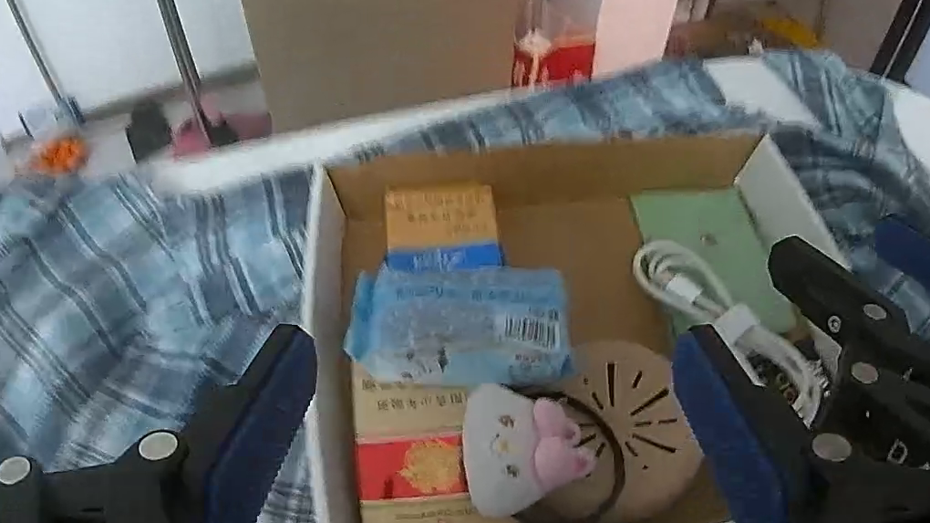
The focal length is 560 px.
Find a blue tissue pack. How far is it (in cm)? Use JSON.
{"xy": [465, 329], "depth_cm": 19.6}
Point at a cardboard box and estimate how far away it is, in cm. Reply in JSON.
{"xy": [319, 297], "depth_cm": 21.6}
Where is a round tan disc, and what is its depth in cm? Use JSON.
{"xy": [634, 424], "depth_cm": 20.9}
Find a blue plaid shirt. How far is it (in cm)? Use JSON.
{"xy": [68, 324], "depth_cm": 20.5}
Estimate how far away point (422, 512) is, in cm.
17.3
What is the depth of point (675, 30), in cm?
184.3
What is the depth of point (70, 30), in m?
1.16
